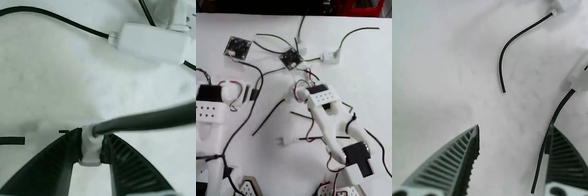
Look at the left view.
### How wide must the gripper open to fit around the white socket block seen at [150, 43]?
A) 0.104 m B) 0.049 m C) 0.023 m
C

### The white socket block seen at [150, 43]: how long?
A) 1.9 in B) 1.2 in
A

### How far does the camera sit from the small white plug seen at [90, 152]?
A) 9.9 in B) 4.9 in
B

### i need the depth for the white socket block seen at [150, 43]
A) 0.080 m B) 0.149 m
B

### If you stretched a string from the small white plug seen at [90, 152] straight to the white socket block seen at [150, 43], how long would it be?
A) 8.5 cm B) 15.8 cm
A

